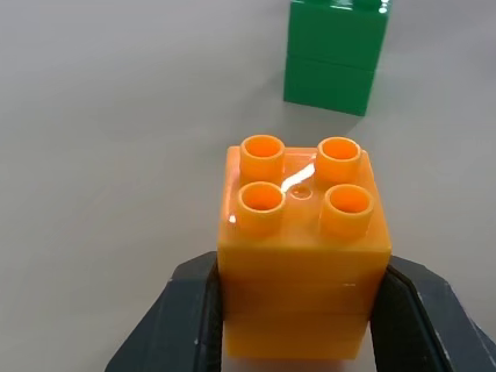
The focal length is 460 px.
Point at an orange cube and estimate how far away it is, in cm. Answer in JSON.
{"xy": [302, 244], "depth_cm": 8.5}
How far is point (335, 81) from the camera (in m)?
0.174
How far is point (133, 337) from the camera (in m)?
0.068
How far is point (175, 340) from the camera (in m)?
0.068
